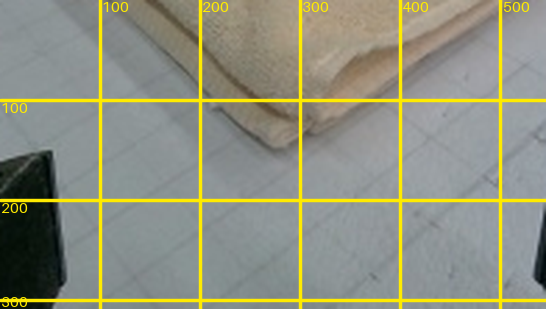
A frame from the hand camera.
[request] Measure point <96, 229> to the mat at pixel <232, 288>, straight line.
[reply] around 4.3 cm
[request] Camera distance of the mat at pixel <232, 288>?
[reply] around 15.6 cm
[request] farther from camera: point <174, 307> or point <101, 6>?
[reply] point <101, 6>
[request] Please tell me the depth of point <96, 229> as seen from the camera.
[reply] around 16.8 cm
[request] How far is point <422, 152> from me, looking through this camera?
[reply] around 18.6 cm
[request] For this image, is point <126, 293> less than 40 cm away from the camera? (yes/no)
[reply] yes
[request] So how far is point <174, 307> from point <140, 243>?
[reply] around 2.2 cm
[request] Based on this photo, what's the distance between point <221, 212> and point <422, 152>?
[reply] around 6.3 cm
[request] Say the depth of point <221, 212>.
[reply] around 17.1 cm
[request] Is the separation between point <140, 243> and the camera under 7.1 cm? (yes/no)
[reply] no
